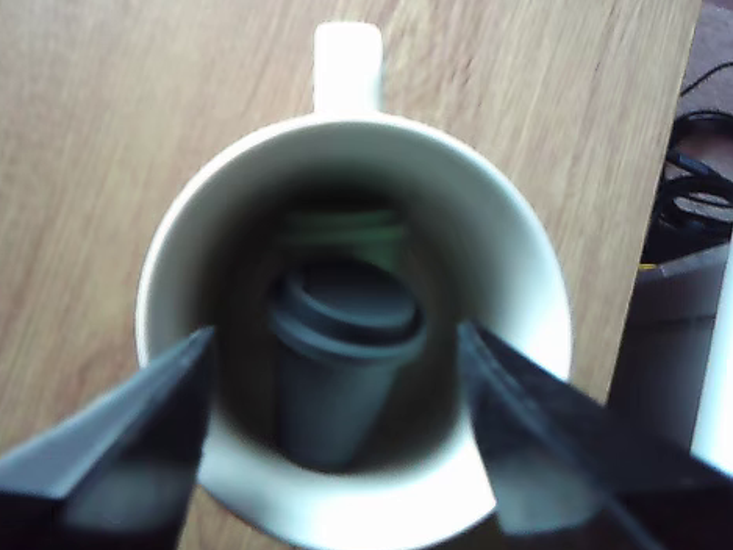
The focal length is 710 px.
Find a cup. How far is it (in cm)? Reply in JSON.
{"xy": [477, 258], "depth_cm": 16.8}
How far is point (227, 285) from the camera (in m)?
0.210
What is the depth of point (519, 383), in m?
0.103
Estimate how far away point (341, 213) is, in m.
0.182
